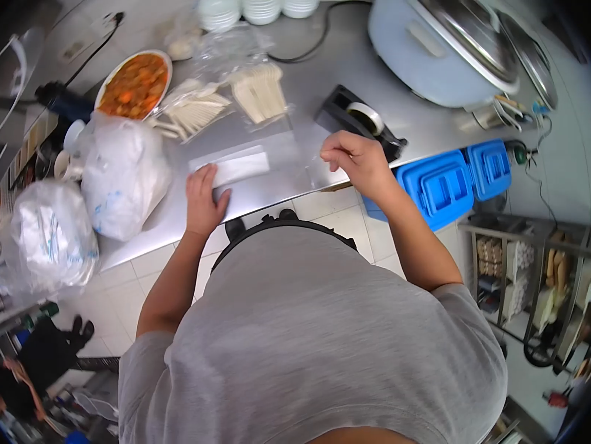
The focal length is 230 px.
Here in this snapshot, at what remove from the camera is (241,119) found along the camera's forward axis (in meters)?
0.467

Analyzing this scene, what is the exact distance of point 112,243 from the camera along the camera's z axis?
0.468 meters

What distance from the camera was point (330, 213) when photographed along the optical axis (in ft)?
4.521

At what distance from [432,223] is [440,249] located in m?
0.605

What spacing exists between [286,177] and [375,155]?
705 mm

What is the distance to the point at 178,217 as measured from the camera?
1.758 feet

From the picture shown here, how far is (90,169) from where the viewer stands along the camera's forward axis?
357mm

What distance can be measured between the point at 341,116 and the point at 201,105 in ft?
1.051

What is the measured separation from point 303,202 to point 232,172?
87.2cm

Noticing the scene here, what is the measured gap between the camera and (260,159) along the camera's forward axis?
1.523 ft

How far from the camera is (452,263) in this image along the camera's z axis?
0.306m

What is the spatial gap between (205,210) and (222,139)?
0.549ft

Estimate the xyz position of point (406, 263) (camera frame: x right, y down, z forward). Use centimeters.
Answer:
(18.6, 6.7, 34.1)

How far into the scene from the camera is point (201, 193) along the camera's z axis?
424mm

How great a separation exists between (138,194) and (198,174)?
0.135 metres

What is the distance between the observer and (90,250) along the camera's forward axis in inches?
15.61

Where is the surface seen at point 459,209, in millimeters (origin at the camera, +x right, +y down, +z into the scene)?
(748, -60, 835)

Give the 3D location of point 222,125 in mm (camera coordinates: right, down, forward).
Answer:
(-164, -220, 465)
